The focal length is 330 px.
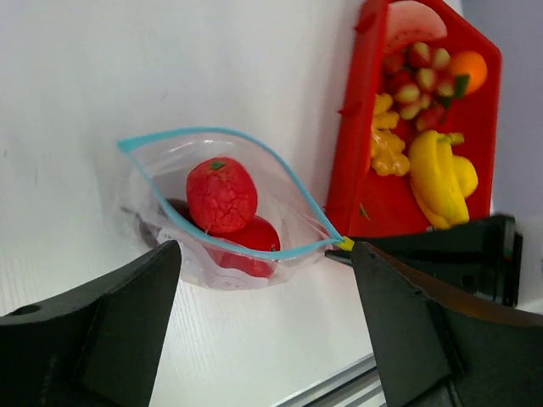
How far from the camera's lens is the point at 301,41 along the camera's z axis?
473 mm

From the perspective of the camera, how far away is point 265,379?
412 mm

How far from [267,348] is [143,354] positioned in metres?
0.338

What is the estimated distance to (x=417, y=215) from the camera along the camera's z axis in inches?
21.99

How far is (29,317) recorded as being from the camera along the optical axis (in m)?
0.064

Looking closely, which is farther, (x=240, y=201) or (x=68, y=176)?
(x=68, y=176)

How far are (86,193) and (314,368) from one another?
0.358m

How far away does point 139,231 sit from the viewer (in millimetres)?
352

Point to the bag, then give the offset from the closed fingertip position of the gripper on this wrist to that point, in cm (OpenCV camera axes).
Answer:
[170, 170], offset (-10.8, -5.9, 20.9)

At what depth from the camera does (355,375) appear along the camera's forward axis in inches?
19.20

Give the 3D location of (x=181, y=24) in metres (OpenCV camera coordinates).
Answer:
(-0.108, -0.217, 0.390)

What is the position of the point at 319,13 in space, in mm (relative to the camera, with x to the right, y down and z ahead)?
(70, -291, 492)

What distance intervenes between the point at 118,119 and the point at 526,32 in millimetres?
766

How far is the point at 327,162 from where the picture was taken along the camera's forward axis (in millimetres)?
482

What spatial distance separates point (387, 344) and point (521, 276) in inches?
6.65

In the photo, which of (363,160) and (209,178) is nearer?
(209,178)

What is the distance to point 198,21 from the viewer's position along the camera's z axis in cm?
40.0

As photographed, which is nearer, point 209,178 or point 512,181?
point 209,178
